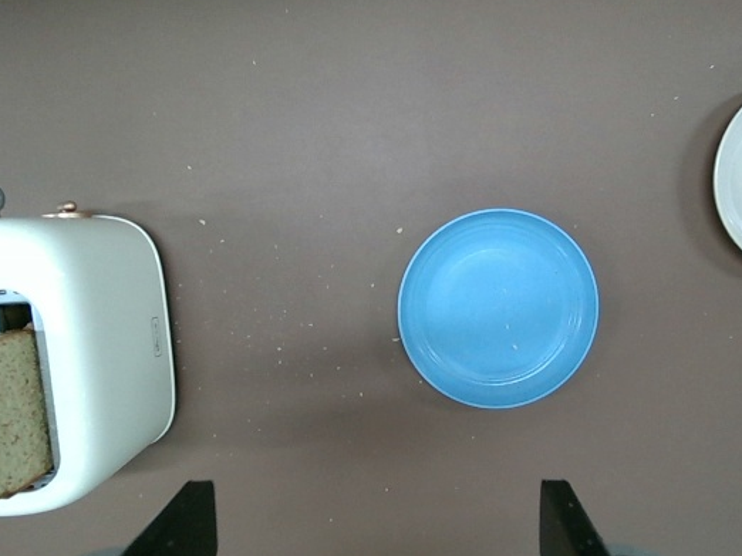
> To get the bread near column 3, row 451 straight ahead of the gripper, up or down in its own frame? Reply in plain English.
In gripper coordinates, the vertical direction toward the bread near column 3, row 451 is down.
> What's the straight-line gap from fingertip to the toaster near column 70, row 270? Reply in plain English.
Measured at the fingertips, my distance to the toaster near column 70, row 270 is 34.2 centimetres.
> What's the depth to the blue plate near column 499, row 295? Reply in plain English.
From where the picture was taken, the blue plate near column 499, row 295 is about 55.8 centimetres away.
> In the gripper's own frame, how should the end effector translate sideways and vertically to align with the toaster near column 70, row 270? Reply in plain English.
The sideways and vertical offset from the gripper's axis to the toaster near column 70, row 270 is 24.0 centimetres left and 5.1 centimetres up.
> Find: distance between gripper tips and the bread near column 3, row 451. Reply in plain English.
The bread near column 3, row 451 sits 34.1 centimetres from the gripper's fingertips.
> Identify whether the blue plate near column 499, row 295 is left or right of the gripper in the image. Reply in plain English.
In the photo, the blue plate near column 499, row 295 is found to the right of the gripper.
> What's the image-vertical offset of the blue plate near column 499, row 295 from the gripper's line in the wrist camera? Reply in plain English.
The up/down move of the end effector in its own frame that lines it up with the blue plate near column 499, row 295 is 1.6 centimetres up.
